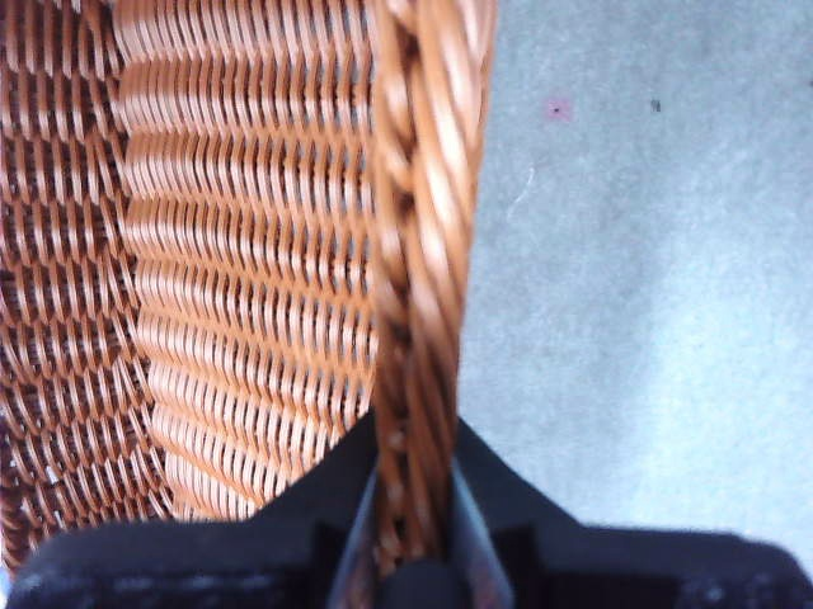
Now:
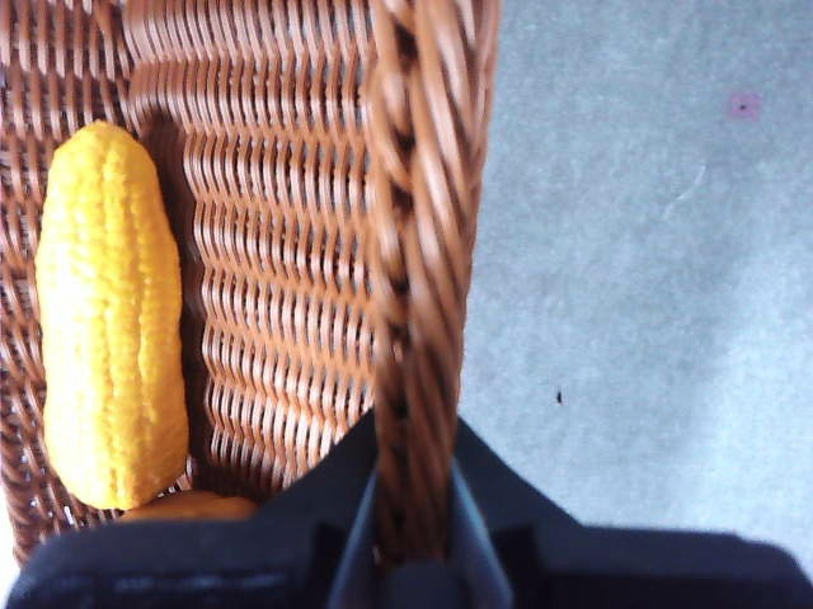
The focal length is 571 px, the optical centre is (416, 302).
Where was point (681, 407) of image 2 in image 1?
[552, 391]
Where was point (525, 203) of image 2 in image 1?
hidden
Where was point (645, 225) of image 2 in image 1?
[493, 228]
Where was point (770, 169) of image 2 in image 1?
[588, 163]
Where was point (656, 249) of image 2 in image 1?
[505, 249]
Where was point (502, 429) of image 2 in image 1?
hidden
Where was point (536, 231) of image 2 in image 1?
hidden
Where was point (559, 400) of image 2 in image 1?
hidden
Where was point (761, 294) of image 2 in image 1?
[601, 277]
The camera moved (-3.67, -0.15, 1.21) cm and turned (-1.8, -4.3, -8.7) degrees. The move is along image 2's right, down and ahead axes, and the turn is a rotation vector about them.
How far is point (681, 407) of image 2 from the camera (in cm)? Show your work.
In image 1: (552, 391)
Lens distortion: small
With the camera's turn undone = (552, 391) rotated by (1.8, 4.3, 8.7) degrees = (583, 397)
Parallax in x = 583 − 681 = -98 px
Pixels from centre = 583 − 416 = 167 px
Depth = (focal length × move right − pixels from centre × move ahead) ÷ parallax = (571 × (-3.67) − 167 × 1.21) ÷ (-98) = (-2095.57 − 202.07) ÷ (-98) = -2297.64 ÷ (-98) = 23.4 cm
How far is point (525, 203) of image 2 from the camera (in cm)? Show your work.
In image 1: hidden, so can't triangulate
Depth by eye ≈ 25.7 cm
